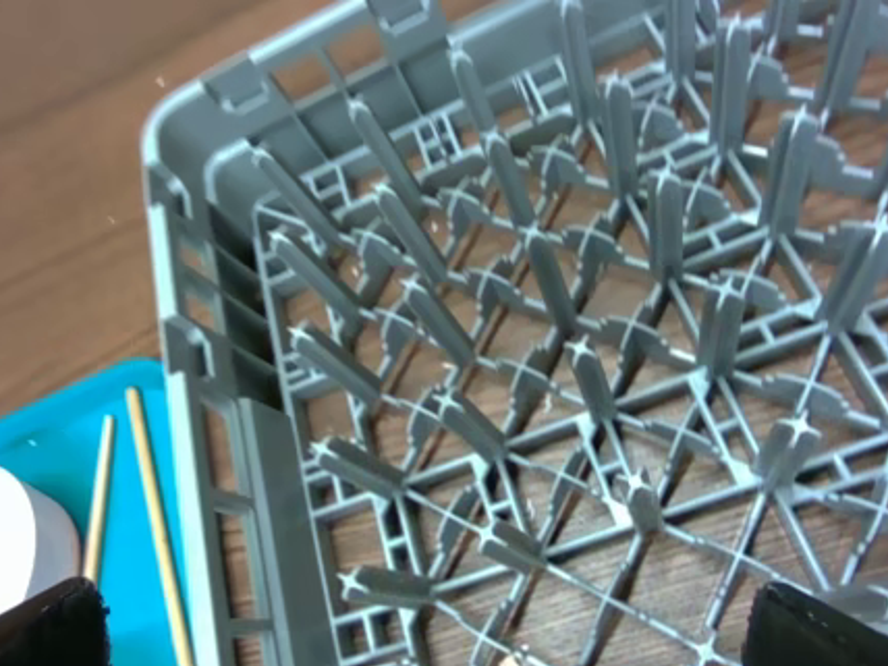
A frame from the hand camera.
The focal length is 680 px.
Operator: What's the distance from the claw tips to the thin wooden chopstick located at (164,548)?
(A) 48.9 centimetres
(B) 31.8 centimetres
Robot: (B)
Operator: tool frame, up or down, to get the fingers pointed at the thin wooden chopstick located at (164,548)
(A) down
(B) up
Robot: (A)
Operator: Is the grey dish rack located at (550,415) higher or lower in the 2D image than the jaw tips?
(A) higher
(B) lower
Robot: (A)
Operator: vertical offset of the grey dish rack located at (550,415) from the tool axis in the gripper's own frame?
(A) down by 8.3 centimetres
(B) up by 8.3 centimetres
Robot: (A)
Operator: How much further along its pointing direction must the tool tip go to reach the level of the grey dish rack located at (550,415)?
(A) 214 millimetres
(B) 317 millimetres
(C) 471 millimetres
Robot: (A)
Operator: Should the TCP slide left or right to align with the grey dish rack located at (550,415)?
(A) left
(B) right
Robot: (B)
